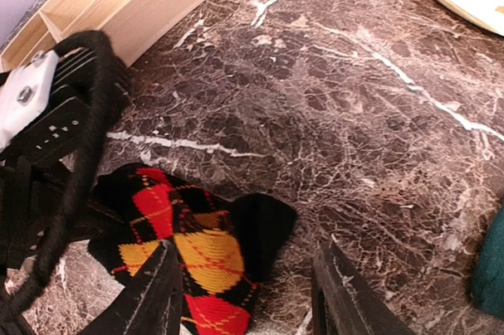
Operator: What's the sideways correction so the jaws line up with the fabric located at (229, 244)?
Robot: left by 0.009 m
Operator: How much more must the gripper move forward for its fingers to be level with the fabric located at (229, 244)?
Robot: 0.036 m
